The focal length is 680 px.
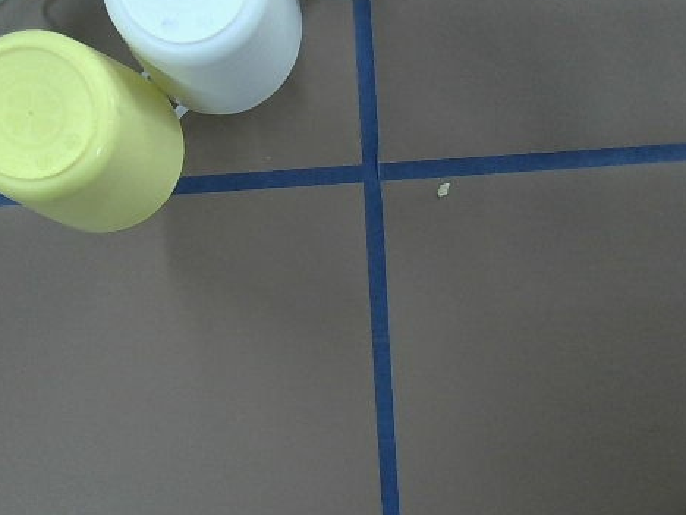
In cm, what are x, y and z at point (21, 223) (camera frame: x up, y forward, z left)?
(1.9, 37.5, 18.2)

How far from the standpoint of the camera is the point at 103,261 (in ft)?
1.237

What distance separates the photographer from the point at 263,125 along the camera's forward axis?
15.01 inches

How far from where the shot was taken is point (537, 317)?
386mm

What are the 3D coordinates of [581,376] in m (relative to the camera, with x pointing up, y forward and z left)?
(-0.066, 0.387, -0.132)

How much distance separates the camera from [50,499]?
0.375 meters

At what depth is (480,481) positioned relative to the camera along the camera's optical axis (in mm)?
385

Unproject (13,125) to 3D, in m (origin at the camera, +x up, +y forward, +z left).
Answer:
(0.044, 0.221, 0.109)

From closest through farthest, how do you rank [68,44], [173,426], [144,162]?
[68,44], [144,162], [173,426]

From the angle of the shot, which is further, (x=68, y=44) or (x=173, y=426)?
(x=173, y=426)

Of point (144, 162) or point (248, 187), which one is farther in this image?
point (248, 187)

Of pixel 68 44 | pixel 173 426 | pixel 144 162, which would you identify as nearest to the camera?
pixel 68 44

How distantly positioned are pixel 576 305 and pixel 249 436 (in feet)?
0.644

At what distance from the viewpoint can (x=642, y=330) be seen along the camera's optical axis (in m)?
0.389

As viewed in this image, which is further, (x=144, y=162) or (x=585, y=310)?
(x=585, y=310)

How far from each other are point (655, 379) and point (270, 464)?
22.0 centimetres

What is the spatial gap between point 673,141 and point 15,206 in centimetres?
36.9

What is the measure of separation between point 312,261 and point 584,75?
18.1 cm

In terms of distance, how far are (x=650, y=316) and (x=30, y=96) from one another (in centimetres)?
33.2

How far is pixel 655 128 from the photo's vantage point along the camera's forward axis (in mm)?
389

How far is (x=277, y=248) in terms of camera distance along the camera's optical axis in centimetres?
38.1

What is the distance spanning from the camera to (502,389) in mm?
385

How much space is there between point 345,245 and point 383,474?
0.428 feet
